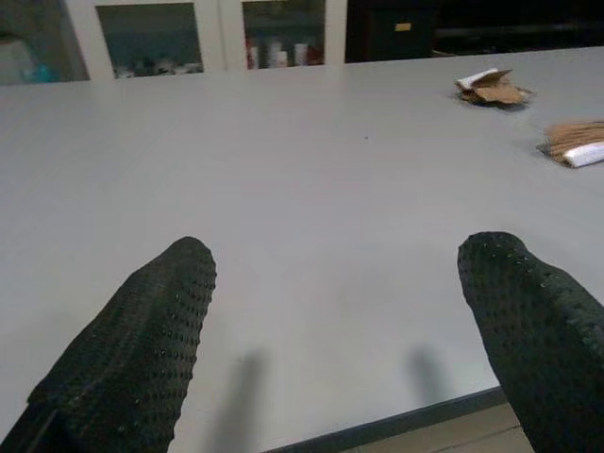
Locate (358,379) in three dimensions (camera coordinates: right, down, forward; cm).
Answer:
(2.3, 6.5, 16.2)

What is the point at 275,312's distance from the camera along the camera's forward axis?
195 mm

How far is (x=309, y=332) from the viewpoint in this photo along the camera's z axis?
0.603 ft

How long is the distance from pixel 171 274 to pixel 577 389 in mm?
75

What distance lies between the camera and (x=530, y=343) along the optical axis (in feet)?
0.24

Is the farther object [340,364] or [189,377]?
[340,364]

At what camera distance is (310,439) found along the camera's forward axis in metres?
0.14

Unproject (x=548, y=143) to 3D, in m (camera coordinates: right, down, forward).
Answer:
(0.250, -0.085, 0.386)

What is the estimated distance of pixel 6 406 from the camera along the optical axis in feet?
0.51

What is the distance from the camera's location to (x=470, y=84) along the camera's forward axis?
51.7 centimetres

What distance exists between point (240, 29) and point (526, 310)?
1086 millimetres

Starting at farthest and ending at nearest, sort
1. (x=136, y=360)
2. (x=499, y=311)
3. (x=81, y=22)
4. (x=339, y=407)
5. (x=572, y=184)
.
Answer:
(x=81, y=22) > (x=572, y=184) > (x=339, y=407) > (x=499, y=311) > (x=136, y=360)

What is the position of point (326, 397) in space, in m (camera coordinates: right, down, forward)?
(0.009, 0.070, 0.157)

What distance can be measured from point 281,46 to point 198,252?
1123mm

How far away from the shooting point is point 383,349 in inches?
6.81

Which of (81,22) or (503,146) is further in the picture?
(81,22)

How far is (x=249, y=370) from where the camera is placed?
16.8 cm

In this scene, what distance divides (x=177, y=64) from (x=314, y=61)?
1.280ft

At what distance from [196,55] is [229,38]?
0.10 metres

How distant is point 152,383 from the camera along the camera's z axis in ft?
0.21

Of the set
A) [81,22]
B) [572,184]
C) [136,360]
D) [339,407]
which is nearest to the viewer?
[136,360]

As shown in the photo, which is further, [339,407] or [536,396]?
[339,407]

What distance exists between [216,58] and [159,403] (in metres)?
1.09
